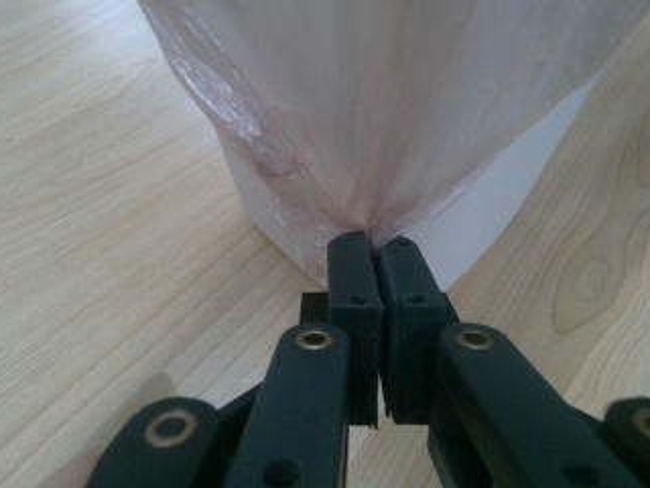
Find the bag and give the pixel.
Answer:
[370, 131]

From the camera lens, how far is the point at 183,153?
23.5cm

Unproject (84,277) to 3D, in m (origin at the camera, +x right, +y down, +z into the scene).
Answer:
(-0.106, 0.015, 0.193)

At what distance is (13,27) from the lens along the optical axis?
309 mm

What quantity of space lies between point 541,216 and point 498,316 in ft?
0.193

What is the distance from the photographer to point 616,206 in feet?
0.684

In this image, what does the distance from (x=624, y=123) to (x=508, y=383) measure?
0.241 m

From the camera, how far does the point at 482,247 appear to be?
19.4 centimetres

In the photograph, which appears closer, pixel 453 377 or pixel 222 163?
pixel 453 377

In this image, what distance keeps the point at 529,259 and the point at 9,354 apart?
0.220 meters

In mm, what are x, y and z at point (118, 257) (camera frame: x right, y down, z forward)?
(-93, 6, 199)

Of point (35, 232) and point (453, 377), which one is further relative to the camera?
point (35, 232)

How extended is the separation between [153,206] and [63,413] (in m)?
0.098

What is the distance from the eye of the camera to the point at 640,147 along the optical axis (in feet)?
0.755

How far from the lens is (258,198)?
0.581 ft

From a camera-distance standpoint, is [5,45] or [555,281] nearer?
[555,281]

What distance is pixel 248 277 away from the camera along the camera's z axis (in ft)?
0.629

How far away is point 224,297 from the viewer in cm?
18.7
